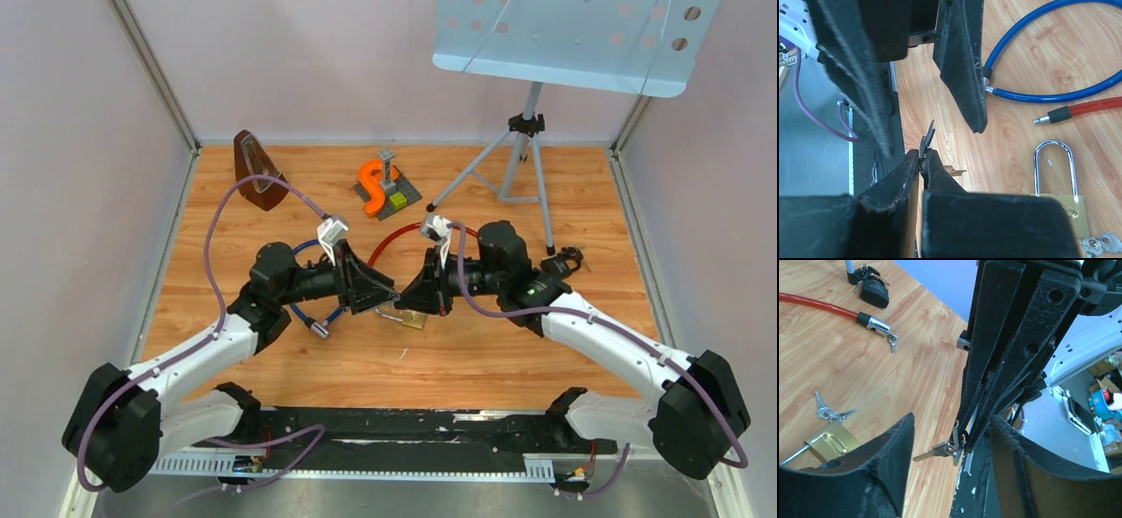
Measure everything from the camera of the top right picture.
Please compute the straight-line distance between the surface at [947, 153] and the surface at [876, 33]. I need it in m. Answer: 0.252 metres
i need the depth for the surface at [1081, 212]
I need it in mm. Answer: 267 millimetres
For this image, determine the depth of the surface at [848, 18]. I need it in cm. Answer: 9.9 centimetres
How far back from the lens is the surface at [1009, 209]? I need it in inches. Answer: 1.3 inches
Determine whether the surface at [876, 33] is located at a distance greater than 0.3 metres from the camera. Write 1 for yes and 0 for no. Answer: 0
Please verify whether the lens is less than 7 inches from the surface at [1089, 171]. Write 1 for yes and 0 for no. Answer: 0
